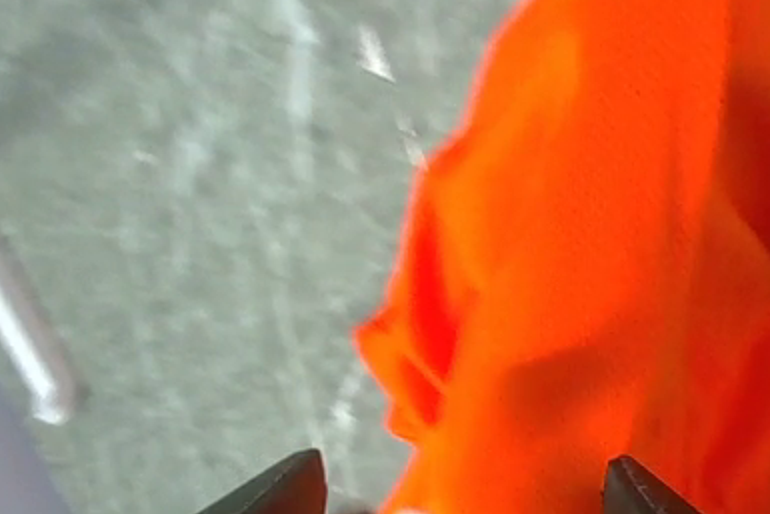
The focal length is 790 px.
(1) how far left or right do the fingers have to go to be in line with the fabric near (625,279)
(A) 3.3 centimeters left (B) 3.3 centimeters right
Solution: (B) 3.3 centimeters right
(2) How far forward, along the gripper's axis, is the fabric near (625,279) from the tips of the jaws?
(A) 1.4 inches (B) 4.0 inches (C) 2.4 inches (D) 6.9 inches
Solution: (A) 1.4 inches
